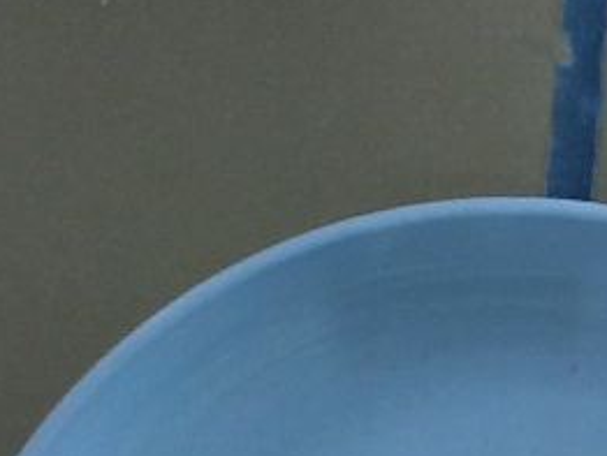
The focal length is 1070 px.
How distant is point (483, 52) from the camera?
214mm

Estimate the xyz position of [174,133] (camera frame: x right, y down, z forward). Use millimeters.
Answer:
(-25, -19, 223)

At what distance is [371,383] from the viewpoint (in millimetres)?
198

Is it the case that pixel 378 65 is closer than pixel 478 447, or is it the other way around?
pixel 478 447

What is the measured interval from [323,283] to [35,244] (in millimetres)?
66

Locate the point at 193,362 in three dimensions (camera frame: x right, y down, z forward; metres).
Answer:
(-0.019, 0.024, 0.192)

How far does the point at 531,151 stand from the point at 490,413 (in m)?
0.052

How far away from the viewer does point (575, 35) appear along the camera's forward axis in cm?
21.2

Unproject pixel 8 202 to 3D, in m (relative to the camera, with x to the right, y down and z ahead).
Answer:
(-0.059, -0.005, 0.226)

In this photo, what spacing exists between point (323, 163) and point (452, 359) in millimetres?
48

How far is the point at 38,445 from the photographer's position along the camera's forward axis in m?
0.188

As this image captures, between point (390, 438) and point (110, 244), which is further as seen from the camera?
point (110, 244)

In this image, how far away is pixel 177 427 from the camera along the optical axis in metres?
0.195

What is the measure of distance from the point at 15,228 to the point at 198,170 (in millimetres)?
39

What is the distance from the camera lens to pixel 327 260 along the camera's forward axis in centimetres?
18.8

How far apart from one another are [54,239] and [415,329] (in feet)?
0.251

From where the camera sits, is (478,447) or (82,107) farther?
(82,107)

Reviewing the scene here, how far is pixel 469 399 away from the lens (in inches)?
7.73

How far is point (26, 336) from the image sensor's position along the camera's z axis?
219 mm

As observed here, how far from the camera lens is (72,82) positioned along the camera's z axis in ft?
0.751
